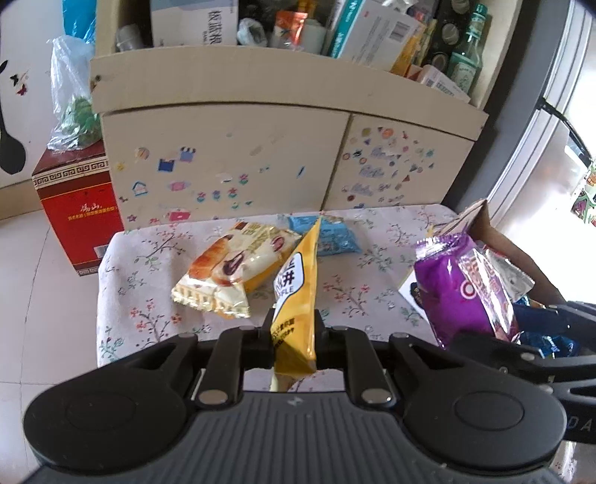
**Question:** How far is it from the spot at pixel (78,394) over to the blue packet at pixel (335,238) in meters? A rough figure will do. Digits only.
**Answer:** 0.32

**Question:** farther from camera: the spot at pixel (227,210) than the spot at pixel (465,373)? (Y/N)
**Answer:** Y

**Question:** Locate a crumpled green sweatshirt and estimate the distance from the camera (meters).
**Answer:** Crumpled green sweatshirt not visible

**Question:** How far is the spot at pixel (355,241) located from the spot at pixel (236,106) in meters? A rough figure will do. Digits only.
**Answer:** 0.22

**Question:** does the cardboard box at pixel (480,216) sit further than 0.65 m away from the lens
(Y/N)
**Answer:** N

